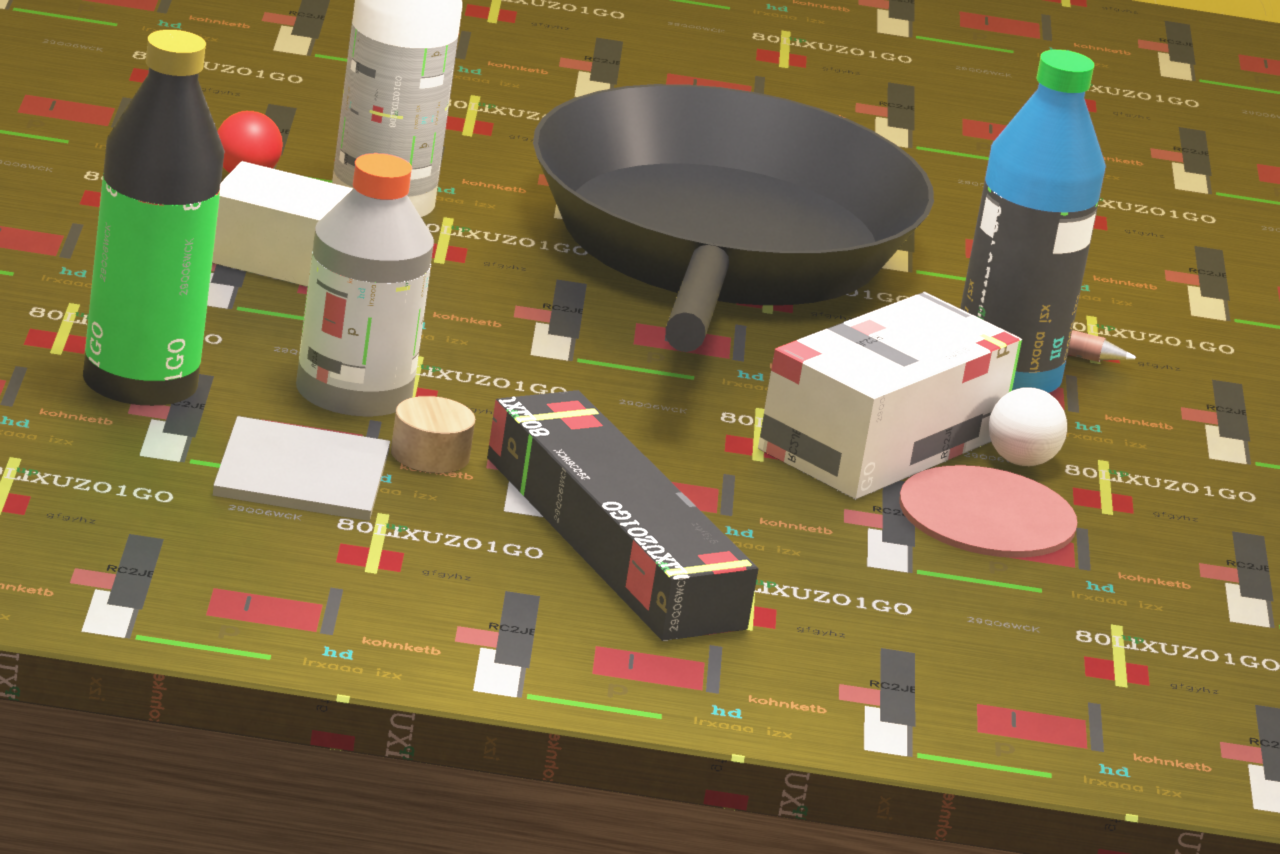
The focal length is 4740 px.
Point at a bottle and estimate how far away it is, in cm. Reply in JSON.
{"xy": [1038, 221], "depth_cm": 263.5}
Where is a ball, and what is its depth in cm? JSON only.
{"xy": [250, 140], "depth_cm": 277.3}
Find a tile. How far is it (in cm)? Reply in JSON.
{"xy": [302, 468], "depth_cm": 246.5}
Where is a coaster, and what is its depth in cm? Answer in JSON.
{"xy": [988, 511], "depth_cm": 253.9}
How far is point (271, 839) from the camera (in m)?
3.350
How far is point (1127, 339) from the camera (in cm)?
277.4
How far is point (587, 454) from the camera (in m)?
2.458
